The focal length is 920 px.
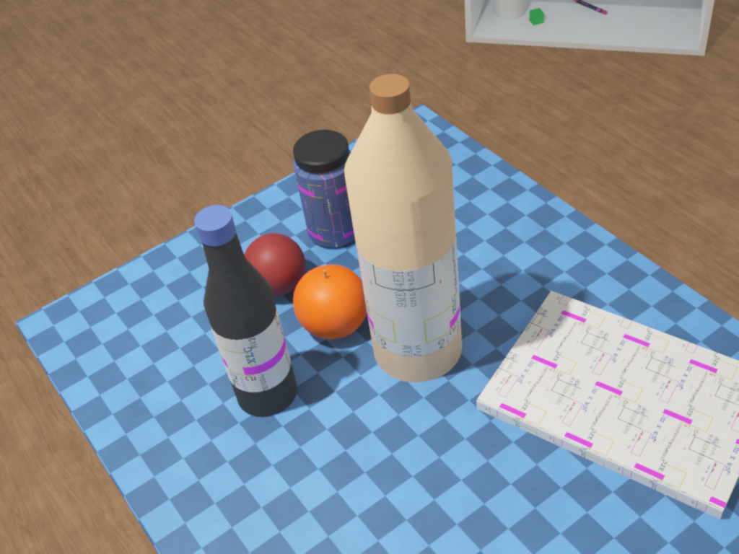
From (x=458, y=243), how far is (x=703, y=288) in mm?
932

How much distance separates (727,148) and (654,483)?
57.14 inches

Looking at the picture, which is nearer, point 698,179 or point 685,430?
point 685,430

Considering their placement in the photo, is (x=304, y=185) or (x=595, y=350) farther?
(x=304, y=185)

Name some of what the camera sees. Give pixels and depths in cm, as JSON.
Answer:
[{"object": "ball", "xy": [277, 261], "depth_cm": 94.0}]

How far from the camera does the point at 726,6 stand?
2.432m

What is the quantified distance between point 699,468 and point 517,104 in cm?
156.7

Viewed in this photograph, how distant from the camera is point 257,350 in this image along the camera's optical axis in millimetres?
810

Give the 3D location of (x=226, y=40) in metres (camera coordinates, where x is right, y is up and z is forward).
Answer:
(-0.400, 0.661, 2.578)

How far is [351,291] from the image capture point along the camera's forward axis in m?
0.897

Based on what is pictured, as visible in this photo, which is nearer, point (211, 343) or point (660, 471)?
point (660, 471)

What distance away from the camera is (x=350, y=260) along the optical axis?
1014 millimetres

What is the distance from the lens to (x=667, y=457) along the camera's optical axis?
0.788 meters

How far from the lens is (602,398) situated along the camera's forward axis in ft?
2.744

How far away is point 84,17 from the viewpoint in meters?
2.754

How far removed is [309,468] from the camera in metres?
0.834

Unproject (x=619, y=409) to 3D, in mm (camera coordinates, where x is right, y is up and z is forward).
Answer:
(224, -119, 827)

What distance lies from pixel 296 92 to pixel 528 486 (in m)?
1.730
